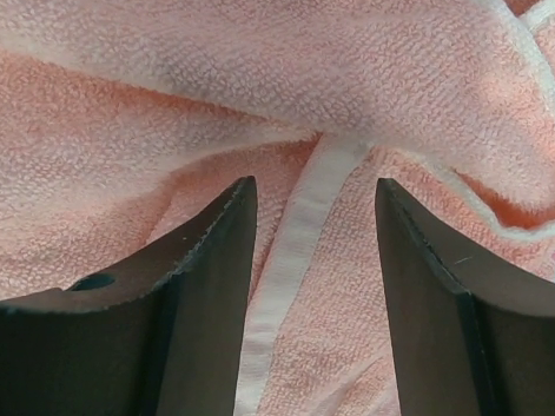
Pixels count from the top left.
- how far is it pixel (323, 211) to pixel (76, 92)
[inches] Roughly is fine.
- approx 4 in
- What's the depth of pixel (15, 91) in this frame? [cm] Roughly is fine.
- Approximately 16 cm.
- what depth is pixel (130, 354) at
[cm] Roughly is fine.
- Roughly 7 cm.
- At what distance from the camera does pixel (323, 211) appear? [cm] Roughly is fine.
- 18 cm from the camera.
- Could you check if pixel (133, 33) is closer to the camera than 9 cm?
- no
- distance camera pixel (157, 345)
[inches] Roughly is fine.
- Around 3 in.
